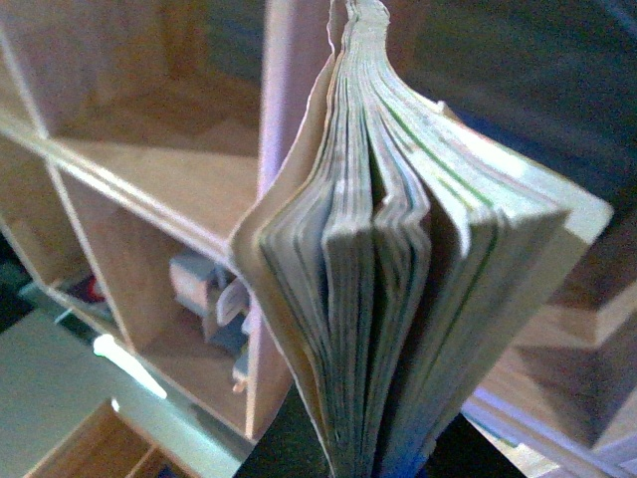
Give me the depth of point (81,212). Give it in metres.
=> Approx. 0.532m.
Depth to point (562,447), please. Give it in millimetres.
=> Approx. 348mm.
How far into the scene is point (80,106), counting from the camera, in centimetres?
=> Approx. 46.5cm.
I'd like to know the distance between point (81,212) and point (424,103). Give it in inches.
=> Approx. 22.2in.
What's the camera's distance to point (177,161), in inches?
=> Approx. 17.4in.
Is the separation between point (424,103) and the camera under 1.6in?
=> No.
